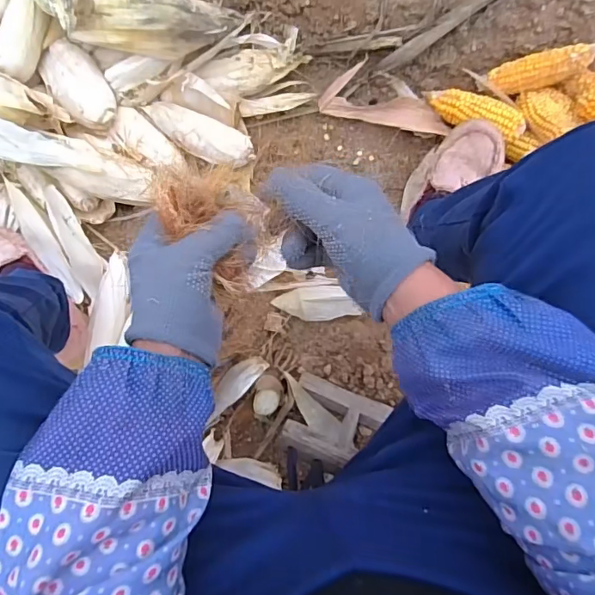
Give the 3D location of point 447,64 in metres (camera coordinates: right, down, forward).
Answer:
(0.211, -0.337, 0.698)

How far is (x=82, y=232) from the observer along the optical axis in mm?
665

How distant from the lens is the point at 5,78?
0.592 m

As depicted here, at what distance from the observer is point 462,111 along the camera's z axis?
2.247 feet

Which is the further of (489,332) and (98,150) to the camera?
(98,150)

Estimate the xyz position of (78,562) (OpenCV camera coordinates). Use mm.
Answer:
(-114, 135, 255)

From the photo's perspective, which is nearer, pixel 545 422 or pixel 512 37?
pixel 545 422

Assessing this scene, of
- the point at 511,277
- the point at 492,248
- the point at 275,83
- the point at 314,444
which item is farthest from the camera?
the point at 275,83

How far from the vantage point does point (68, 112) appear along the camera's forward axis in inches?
25.29

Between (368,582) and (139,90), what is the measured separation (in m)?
0.648

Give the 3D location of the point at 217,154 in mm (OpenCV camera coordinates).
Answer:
(-119, -212, 689)

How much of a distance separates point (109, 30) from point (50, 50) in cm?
11.3

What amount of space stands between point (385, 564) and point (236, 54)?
64.7 cm

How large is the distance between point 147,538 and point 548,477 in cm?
21.1

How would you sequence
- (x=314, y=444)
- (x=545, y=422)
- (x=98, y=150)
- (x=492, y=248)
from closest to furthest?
(x=545, y=422)
(x=492, y=248)
(x=314, y=444)
(x=98, y=150)

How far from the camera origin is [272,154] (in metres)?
0.722

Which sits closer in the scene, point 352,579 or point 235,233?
point 352,579

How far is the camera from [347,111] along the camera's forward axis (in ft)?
2.369

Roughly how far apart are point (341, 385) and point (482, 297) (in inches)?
15.25

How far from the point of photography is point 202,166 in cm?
71.6

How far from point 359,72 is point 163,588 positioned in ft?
2.201

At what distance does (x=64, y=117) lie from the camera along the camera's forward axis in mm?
641

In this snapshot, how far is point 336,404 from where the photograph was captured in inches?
25.70
